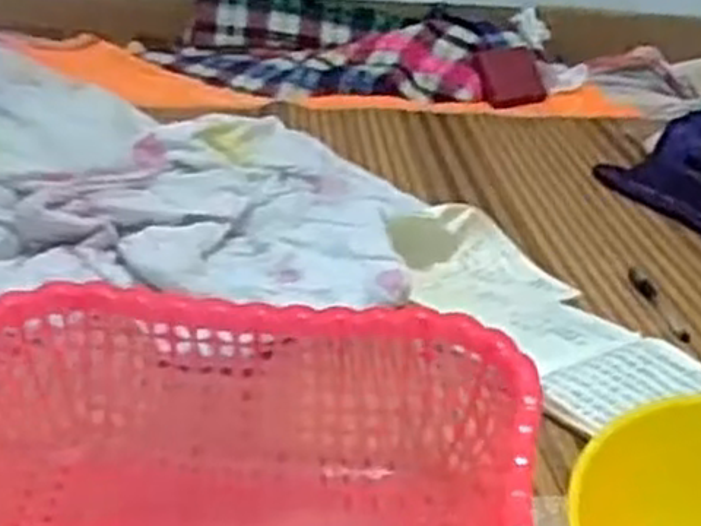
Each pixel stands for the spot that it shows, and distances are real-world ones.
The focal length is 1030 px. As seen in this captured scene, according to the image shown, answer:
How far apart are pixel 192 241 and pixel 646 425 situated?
47.8 centimetres

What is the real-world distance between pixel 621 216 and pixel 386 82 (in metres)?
0.500

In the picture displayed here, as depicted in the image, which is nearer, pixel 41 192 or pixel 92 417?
pixel 92 417

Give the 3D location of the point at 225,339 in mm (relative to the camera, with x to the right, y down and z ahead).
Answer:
(-68, 43, 580)

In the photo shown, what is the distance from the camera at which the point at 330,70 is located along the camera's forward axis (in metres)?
1.470

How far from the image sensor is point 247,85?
4.797 feet

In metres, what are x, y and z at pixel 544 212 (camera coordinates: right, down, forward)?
(0.205, -0.053, 1.081)

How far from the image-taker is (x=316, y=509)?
559mm

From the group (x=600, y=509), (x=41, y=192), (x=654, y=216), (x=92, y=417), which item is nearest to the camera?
(x=600, y=509)

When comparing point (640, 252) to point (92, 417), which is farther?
point (640, 252)

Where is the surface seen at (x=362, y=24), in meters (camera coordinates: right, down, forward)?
(0.023, -0.362, 1.609)

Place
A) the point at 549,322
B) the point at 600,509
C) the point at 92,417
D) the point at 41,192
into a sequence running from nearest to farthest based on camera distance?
the point at 600,509
the point at 92,417
the point at 549,322
the point at 41,192

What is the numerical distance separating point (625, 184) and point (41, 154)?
61.0 cm

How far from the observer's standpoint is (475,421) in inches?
21.79

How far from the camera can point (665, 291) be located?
35.52 inches

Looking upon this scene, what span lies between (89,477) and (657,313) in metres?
0.494

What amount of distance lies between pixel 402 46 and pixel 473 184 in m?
0.423

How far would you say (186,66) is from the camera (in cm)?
153.2

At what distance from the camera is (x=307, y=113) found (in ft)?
4.514

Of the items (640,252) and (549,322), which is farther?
(640,252)

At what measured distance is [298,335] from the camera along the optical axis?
1.871 feet

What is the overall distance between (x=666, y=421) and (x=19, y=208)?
1.935ft

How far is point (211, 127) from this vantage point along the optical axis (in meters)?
0.980
